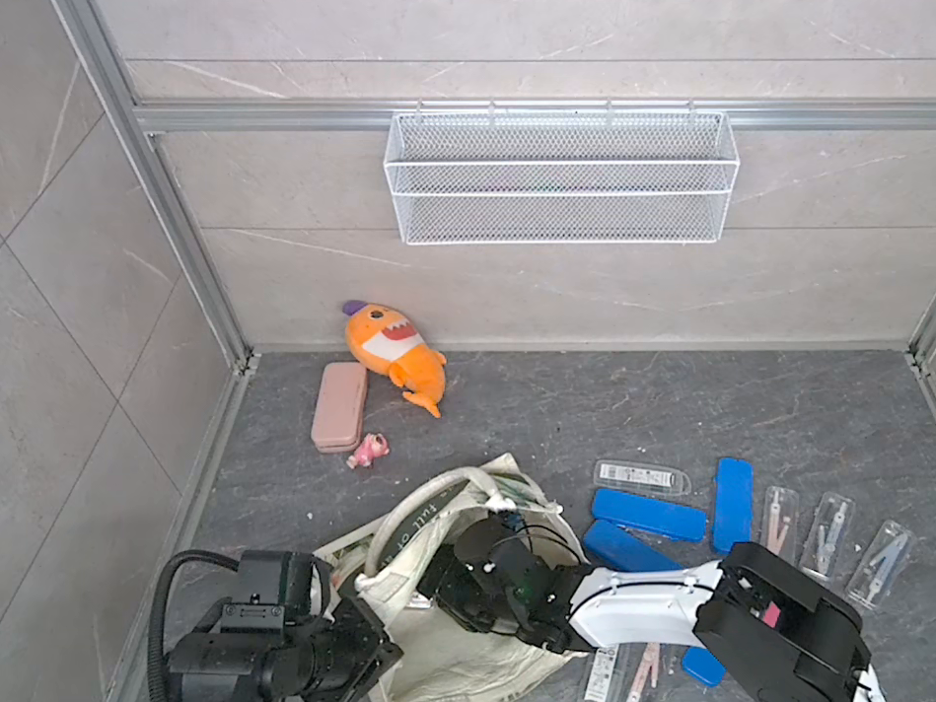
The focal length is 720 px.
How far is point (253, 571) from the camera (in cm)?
59.0
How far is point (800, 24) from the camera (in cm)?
86.0
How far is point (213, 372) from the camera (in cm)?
120.6
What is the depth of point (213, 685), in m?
0.51
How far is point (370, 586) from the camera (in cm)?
71.7
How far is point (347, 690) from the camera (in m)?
0.67
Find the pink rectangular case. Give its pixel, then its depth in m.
(339, 405), 1.126 m
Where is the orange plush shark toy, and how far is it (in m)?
(384, 341), 1.128 m
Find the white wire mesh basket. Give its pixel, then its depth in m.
(552, 185), 0.901 m
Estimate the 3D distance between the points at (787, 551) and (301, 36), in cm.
90.6
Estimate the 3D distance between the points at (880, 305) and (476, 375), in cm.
68.3
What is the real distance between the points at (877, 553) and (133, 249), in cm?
108.7
